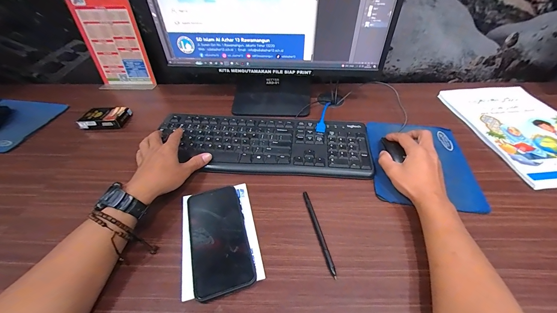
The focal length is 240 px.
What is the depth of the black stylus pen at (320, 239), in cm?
36.6
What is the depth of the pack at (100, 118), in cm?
56.3
